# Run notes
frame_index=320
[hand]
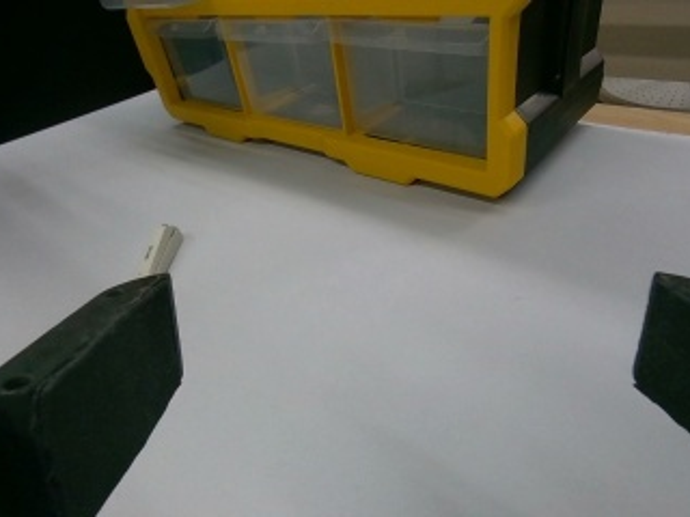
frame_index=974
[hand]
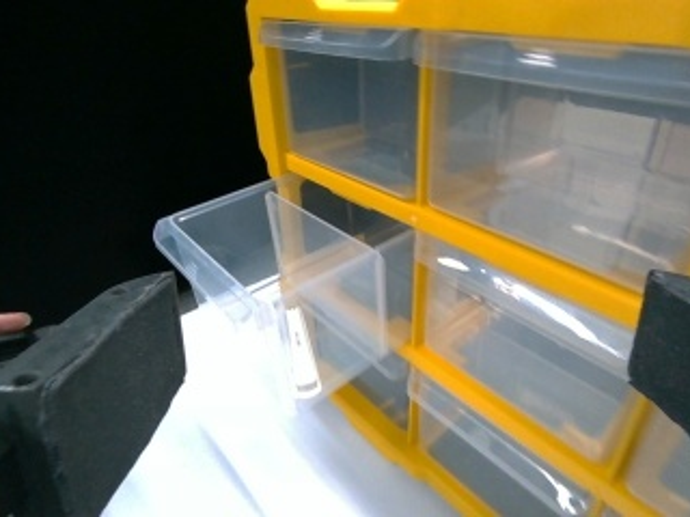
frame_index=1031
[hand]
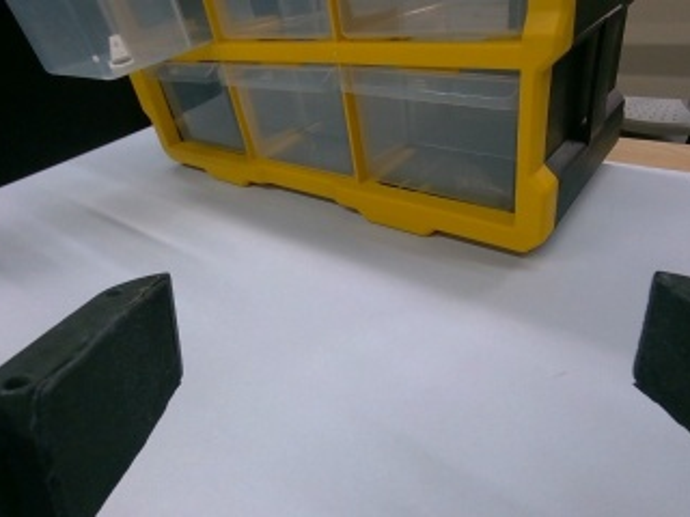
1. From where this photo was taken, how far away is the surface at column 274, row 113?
0.362 m
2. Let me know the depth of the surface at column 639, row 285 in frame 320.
0.214 m
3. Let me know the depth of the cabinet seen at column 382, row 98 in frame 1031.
0.287 m
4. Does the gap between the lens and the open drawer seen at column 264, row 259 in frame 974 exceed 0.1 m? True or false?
true
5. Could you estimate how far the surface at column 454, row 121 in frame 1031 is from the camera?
0.264 m
